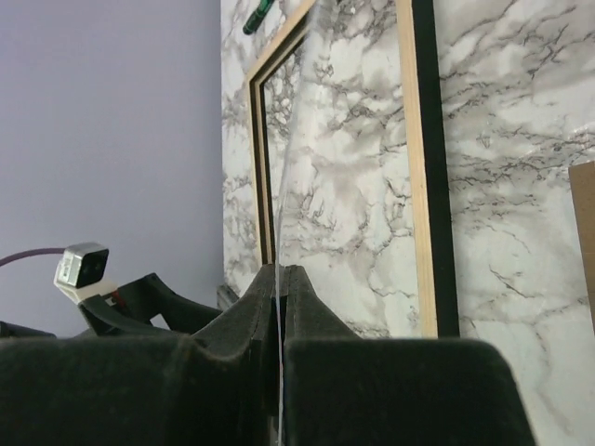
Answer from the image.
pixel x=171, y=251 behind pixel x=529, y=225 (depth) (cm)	59.1
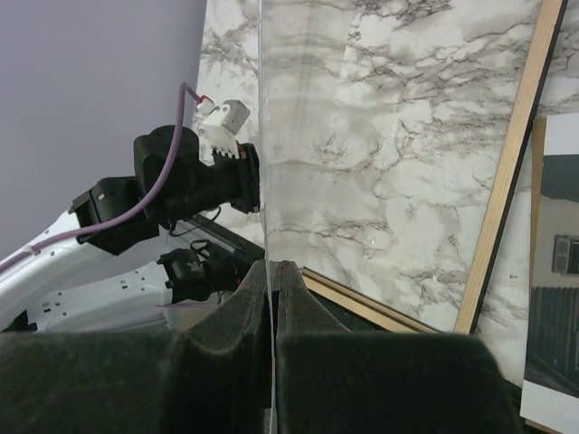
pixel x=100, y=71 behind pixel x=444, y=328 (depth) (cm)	28.8
